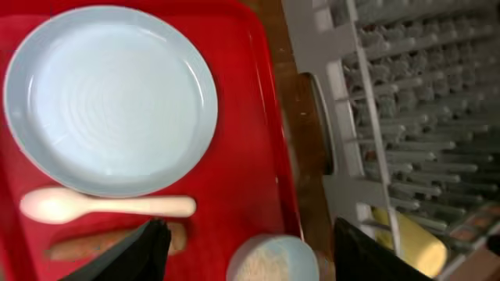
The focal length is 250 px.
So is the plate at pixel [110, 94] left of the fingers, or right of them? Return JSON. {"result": "left"}
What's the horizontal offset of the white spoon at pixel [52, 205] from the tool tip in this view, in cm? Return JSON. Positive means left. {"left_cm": 17.9}
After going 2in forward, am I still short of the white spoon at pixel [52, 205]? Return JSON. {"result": true}
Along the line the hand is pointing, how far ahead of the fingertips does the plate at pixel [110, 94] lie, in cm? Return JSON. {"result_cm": 17.5}
